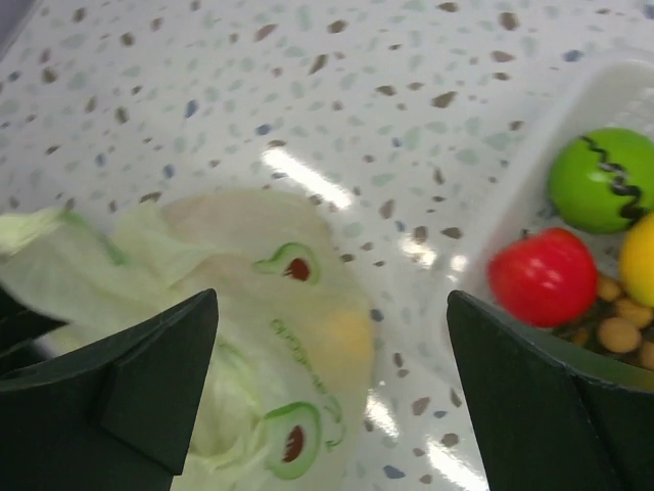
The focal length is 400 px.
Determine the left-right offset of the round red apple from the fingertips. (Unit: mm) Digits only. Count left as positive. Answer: -153
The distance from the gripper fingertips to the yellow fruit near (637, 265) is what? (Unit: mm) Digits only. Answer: 247
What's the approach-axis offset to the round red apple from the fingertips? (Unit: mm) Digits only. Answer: 91
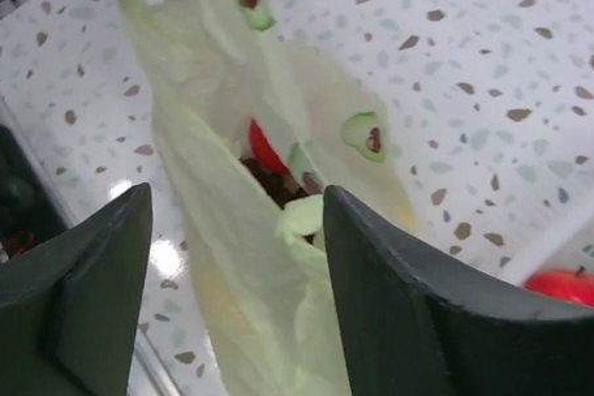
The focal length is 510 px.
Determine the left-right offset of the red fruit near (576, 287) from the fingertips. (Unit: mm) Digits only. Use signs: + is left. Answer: -275
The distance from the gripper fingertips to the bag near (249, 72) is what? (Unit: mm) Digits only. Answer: 155
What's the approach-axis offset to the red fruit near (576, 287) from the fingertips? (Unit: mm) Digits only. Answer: 86
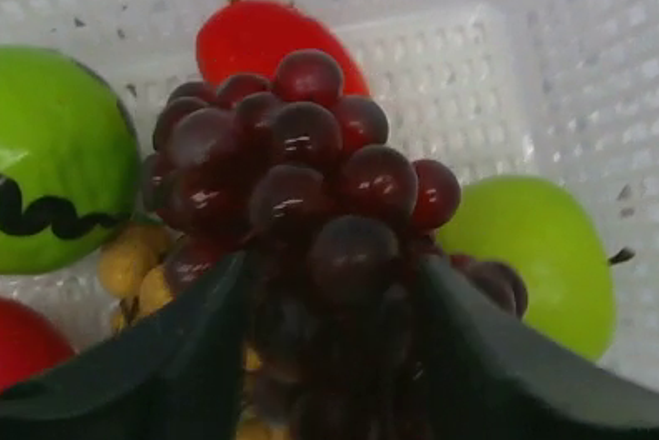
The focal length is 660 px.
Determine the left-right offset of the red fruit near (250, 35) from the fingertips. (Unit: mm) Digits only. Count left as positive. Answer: 31
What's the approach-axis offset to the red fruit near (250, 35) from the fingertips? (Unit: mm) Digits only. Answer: 121
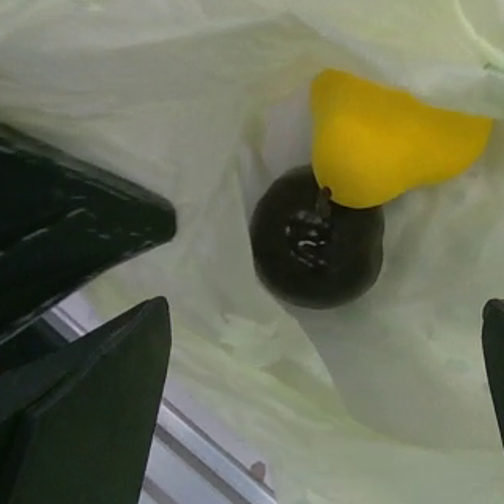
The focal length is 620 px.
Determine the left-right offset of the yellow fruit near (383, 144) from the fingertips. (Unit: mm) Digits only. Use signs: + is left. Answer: -21
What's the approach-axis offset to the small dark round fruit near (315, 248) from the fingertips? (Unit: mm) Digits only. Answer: 80
